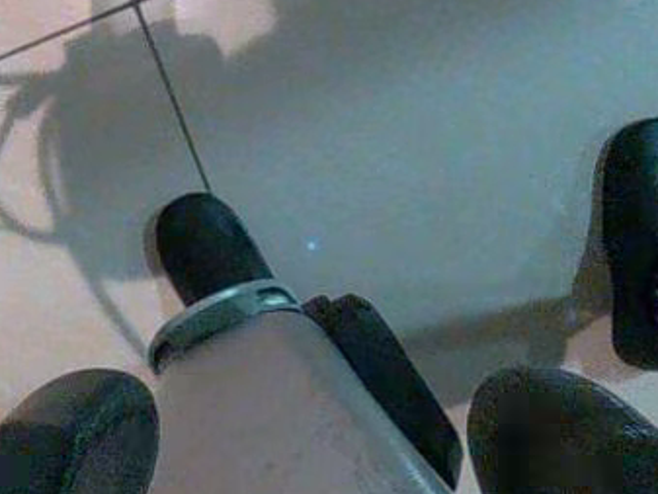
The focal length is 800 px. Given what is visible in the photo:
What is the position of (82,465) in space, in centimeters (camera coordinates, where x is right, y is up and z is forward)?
(-2.4, -2.1, 7.3)

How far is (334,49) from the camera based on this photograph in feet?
1.954

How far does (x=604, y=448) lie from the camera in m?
0.080

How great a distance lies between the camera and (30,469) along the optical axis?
0.227ft

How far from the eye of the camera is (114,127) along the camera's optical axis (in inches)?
22.87

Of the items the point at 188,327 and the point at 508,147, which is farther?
the point at 508,147

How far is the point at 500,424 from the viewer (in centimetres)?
10.0

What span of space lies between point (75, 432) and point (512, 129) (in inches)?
22.78

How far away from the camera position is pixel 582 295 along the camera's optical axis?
0.649 m

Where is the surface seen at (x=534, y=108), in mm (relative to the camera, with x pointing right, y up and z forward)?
(152, 101, 621)

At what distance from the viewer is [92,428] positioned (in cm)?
7.9

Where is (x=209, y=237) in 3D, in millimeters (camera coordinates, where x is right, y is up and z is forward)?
(-87, 6, 577)

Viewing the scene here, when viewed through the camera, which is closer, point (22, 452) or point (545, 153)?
point (22, 452)

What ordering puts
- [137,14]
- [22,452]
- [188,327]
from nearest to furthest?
[22,452] < [188,327] < [137,14]

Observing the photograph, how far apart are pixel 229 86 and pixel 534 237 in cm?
26.1

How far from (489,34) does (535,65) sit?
0.043 meters

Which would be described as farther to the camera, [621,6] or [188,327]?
[621,6]

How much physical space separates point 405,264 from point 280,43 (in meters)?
0.190

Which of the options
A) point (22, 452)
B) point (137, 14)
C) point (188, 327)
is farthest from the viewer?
point (137, 14)

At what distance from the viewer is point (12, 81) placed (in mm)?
567

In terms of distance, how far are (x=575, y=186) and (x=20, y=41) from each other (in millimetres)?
427

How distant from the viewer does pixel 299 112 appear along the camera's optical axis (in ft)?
1.961

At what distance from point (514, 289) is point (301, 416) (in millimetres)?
480
